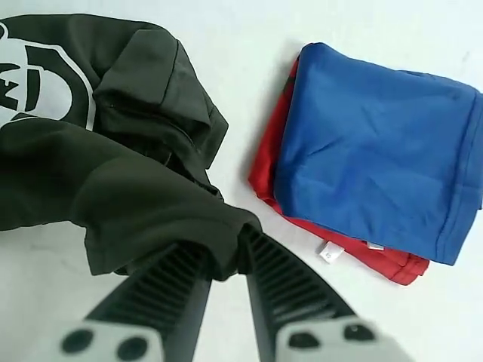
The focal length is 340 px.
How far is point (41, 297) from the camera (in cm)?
25.2
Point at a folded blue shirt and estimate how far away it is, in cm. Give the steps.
Location: (377, 150)
Opposite edges: (360, 238), (406, 72)
Apparent span = √((406 − 360)² + (238 − 72)²) = 172 px
Physical span ≈ 13.7 cm
Depth = focal length × physical span ÷ apparent span = 340 × 13.7 ÷ 172 = 27.1 cm
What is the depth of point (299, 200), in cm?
23.4
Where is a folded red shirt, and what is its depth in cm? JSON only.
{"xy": [341, 242], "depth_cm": 27.4}
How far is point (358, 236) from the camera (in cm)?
24.8
